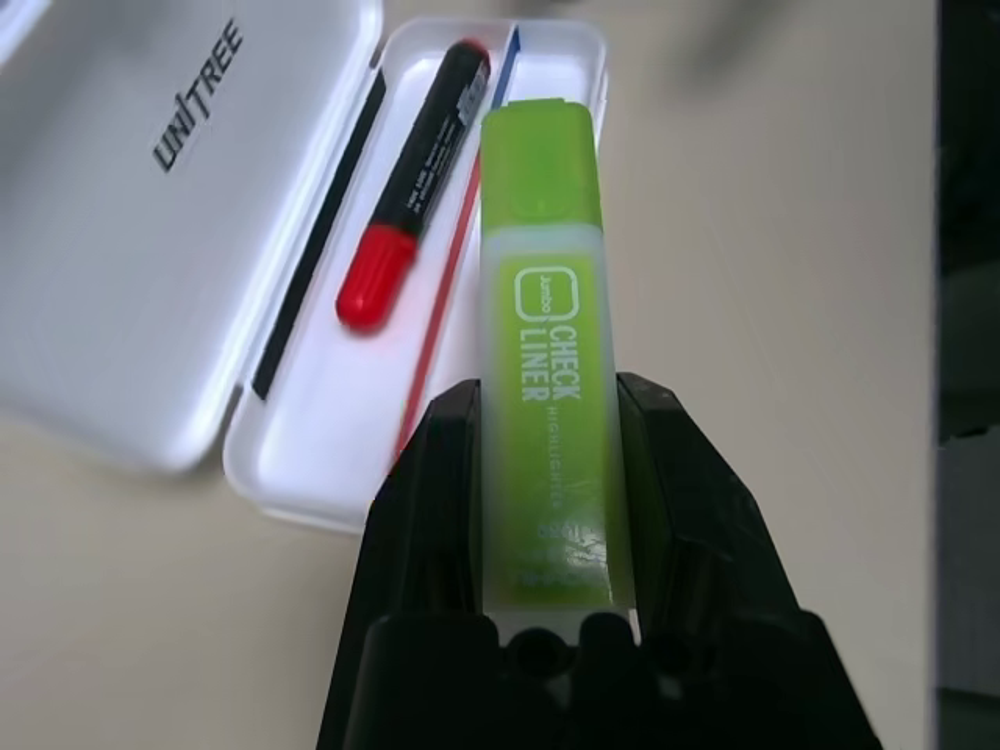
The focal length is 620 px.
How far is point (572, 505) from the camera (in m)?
0.100
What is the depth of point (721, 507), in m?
0.083
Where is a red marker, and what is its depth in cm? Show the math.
Position in the image: (386, 249)
Endpoints: (391, 175), (437, 196)
Size in pixels = sqrt((437 - 391)^2 + (196 - 175)^2) = 51 px
Real size ≈ 1.6 cm
Depth = focal length * real size / size in pixels = 620 * 1.6 / 51 = 19.5 cm
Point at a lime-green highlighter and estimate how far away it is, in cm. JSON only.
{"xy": [557, 561], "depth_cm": 9.7}
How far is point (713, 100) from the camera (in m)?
0.229
